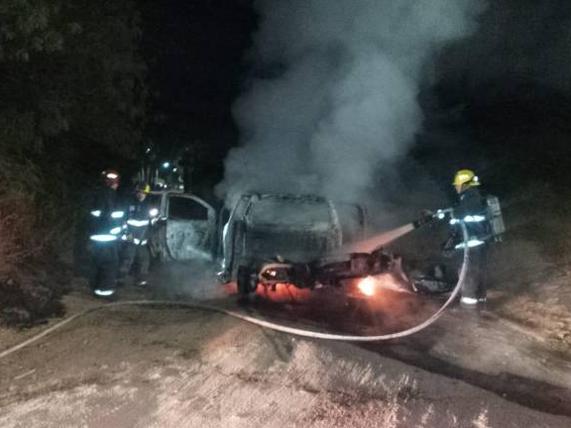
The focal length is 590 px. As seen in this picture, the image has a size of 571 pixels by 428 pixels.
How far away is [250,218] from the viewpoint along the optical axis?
8473mm

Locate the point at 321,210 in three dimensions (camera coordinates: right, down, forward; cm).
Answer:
(55, -5, 893)

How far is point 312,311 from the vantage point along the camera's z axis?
7.37 meters

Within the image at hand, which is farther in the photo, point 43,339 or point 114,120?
point 114,120

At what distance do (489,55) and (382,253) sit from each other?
6.68 metres

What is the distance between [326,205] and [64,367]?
486cm

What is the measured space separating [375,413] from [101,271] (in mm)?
4942

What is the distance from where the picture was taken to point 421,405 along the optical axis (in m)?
4.09

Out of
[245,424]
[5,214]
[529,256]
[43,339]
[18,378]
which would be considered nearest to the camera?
[245,424]

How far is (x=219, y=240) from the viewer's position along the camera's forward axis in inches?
376

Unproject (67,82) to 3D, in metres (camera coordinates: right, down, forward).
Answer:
(-3.32, -2.01, 8.94)

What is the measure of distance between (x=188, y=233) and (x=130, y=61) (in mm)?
3259

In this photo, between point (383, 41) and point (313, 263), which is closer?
point (313, 263)

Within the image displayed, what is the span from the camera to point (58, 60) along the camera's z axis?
8659 millimetres

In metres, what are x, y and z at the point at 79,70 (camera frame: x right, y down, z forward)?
(-3.22, -2.24, 9.16)

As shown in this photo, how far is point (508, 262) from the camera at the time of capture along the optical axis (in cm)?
992

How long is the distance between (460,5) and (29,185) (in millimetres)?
8063

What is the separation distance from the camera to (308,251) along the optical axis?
27.9 feet

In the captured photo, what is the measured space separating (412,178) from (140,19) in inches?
339

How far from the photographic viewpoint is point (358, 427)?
370 cm

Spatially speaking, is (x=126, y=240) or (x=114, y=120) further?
(x=114, y=120)

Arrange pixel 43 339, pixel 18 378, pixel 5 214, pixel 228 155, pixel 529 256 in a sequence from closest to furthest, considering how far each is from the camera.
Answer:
pixel 18 378, pixel 43 339, pixel 5 214, pixel 529 256, pixel 228 155

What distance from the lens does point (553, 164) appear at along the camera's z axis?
1296cm
